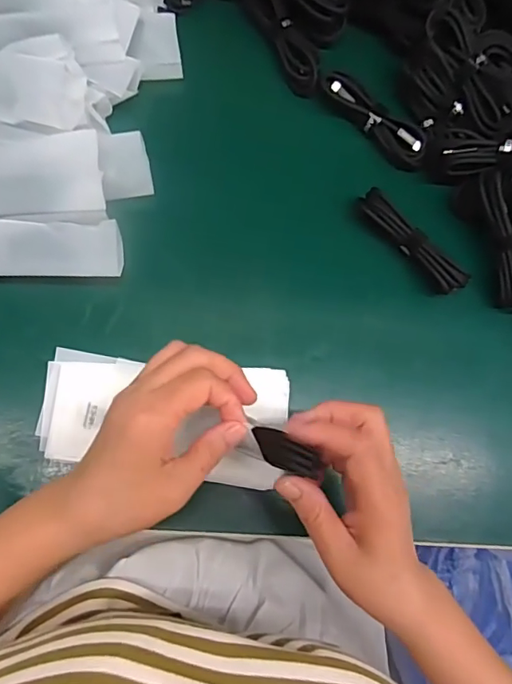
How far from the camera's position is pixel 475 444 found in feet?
1.321

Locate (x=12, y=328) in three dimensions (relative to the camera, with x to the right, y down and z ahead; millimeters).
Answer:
(-191, -8, 391)

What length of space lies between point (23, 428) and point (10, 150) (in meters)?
0.207

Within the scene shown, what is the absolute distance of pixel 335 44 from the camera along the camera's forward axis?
0.483 m

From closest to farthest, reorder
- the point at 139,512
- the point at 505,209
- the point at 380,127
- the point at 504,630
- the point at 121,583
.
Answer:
the point at 139,512
the point at 121,583
the point at 505,209
the point at 380,127
the point at 504,630

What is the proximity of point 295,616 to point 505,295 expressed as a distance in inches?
12.29

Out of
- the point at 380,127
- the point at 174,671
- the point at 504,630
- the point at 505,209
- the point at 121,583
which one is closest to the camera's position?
the point at 174,671

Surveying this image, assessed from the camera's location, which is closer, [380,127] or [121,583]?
[121,583]

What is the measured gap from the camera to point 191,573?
377 mm

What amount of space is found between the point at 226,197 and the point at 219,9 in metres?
0.166

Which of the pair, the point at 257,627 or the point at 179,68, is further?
the point at 179,68

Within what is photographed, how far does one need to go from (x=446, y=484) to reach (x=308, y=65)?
14.89 inches

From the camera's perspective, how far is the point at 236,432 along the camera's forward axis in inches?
11.75

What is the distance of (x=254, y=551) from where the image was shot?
41.5cm

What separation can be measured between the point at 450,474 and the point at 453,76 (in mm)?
328

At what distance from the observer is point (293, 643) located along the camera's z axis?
0.260 metres

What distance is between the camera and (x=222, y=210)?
1.501ft

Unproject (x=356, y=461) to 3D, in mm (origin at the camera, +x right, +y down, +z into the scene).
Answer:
(56, 69, 277)

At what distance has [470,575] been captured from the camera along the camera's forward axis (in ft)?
2.798

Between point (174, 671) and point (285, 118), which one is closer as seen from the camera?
point (174, 671)

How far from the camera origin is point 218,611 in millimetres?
360

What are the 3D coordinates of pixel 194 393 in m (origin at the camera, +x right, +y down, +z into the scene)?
(-0.035, 0.031, 0.283)

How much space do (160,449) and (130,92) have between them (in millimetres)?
309
